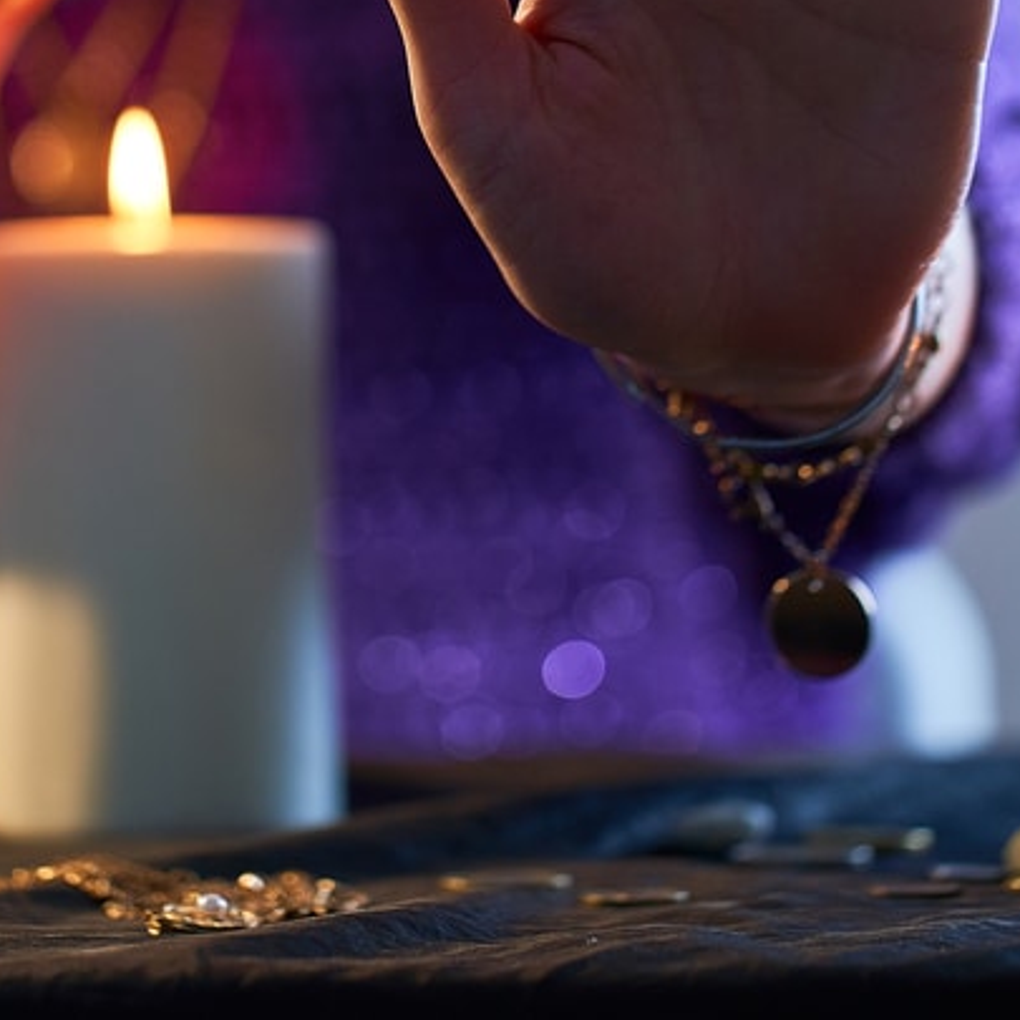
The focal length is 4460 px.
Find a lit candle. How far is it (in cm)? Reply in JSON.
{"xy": [152, 520], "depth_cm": 94.0}
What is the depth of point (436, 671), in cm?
131.2
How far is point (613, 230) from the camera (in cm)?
83.7
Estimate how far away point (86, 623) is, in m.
0.941
